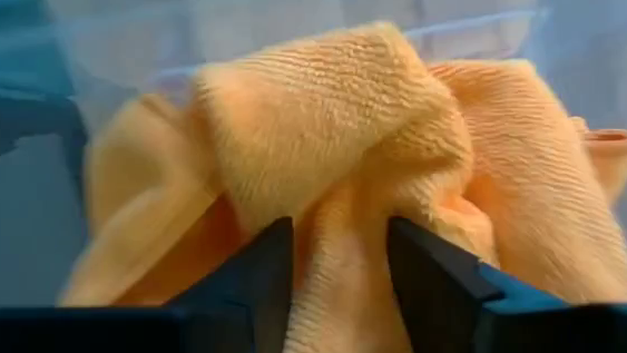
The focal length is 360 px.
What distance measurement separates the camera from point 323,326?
0.102 m

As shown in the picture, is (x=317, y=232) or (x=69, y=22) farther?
(x=69, y=22)

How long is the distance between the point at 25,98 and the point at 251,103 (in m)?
0.236

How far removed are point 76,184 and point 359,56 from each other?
0.771ft

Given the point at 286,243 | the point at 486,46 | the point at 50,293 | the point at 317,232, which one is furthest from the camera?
the point at 50,293

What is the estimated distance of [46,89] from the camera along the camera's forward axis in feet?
0.796

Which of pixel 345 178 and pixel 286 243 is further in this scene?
pixel 345 178

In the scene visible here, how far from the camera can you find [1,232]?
0.266 metres

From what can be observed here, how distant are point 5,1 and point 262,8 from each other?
180 mm

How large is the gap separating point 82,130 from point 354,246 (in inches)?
8.69

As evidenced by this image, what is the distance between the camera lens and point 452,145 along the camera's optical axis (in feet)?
0.339

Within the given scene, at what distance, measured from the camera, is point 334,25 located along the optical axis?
0.680 ft

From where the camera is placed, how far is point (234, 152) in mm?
100

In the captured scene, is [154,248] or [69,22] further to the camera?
[69,22]

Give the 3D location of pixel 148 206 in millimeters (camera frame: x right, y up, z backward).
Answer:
(-49, -9, -107)

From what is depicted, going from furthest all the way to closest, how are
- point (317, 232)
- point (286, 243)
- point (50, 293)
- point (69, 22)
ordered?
point (50, 293)
point (69, 22)
point (317, 232)
point (286, 243)

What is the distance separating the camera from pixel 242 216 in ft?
0.342

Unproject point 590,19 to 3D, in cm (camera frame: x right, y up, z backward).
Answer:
(14.6, 8.3, -18.8)

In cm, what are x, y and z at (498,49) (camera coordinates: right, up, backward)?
(10.1, 7.0, -19.6)

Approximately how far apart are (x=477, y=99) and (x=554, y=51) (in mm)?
110

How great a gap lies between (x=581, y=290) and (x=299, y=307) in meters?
0.078

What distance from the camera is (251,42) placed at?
0.216 metres

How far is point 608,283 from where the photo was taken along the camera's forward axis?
102 mm
